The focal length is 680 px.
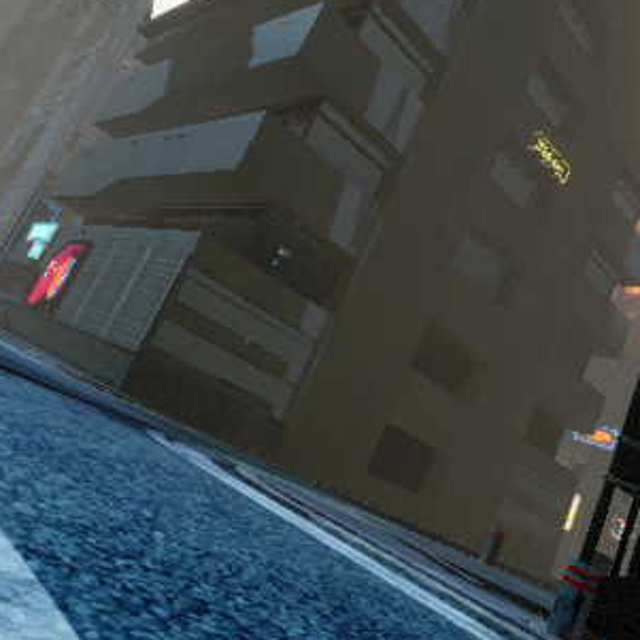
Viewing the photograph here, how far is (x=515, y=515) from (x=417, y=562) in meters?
17.3

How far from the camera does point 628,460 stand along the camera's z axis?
688 centimetres

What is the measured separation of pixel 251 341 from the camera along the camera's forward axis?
15.0 meters

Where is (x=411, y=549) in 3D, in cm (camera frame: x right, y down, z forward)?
(95, 232, 708)

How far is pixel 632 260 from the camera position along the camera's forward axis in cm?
2451

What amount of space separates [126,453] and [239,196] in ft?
38.2

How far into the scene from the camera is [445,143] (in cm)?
1774

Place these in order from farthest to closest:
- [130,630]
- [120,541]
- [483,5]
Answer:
[483,5], [120,541], [130,630]

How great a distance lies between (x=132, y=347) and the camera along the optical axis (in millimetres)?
13530

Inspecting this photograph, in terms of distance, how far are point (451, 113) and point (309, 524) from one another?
14578 mm

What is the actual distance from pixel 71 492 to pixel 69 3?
59.0 metres

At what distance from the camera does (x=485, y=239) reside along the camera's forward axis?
19612 millimetres

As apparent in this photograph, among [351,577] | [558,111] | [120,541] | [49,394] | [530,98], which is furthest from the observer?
[558,111]

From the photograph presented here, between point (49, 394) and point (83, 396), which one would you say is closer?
point (49, 394)

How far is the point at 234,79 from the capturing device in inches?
671

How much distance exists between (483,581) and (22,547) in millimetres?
6304

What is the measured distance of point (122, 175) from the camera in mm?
18972

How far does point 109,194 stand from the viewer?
19.8 meters

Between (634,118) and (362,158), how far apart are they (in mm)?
12654

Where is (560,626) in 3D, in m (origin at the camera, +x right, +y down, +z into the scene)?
(1.68, 2.11, 4.79)

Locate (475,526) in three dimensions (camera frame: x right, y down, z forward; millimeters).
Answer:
(4675, 6094, 20549)

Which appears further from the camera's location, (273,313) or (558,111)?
(558,111)

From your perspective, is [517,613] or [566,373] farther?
[566,373]
